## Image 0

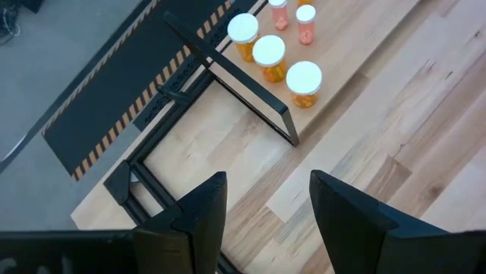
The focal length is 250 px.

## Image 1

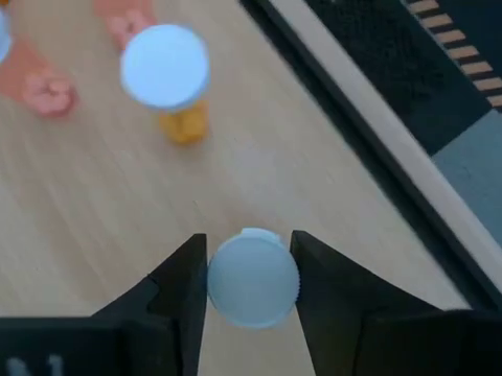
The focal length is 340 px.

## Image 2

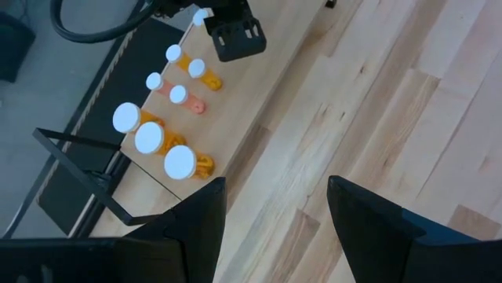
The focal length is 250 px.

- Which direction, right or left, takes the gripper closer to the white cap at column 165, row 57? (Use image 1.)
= left
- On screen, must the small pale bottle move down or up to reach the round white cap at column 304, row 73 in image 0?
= down
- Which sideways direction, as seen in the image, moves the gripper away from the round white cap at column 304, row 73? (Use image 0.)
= left
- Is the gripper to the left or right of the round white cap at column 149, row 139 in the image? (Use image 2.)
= right
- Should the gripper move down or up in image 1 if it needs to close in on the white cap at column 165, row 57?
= up
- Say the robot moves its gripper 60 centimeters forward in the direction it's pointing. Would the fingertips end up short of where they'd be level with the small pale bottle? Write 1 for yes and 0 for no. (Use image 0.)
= 0
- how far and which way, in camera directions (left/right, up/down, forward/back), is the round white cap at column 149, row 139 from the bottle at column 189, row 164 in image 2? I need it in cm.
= left 6.3, then up 3.4, then forward 2.7
